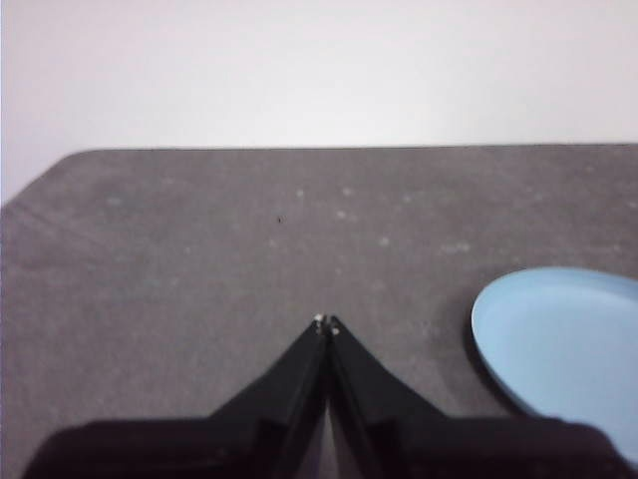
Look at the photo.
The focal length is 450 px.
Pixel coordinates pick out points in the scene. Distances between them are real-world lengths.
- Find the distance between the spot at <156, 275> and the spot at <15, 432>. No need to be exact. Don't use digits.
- Eighteen centimetres
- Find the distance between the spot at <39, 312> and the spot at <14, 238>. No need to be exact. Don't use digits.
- Sixteen centimetres
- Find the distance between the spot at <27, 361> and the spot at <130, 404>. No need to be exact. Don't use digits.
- Ten centimetres
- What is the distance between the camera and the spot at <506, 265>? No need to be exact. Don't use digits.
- Forty-seven centimetres
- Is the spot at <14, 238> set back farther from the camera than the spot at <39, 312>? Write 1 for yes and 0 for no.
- 1
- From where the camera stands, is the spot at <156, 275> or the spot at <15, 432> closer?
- The spot at <15, 432>
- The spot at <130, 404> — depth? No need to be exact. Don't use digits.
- Thirty-one centimetres
